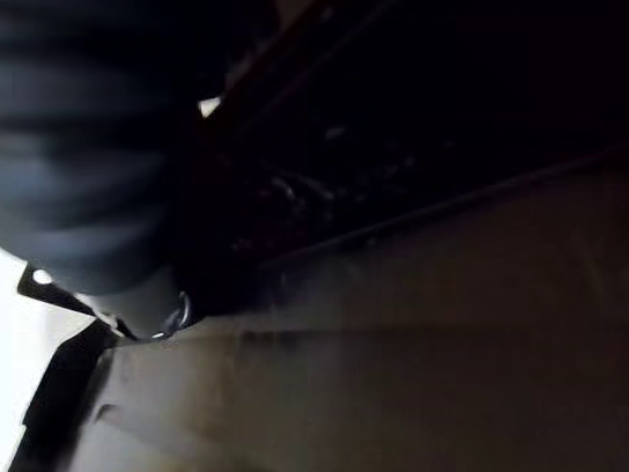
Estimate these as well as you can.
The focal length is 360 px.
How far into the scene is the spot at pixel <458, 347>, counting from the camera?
8.2 centimeters
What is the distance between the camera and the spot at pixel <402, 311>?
9.3 centimeters
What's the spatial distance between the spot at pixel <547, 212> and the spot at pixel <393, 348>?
4.5 centimeters
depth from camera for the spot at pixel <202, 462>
12.3 centimeters
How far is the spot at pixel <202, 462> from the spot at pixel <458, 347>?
9.8 centimeters
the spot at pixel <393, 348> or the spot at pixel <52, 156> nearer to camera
the spot at pixel <52, 156>
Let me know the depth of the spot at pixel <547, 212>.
8.0 centimeters
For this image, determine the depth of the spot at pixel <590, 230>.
7.4 centimeters
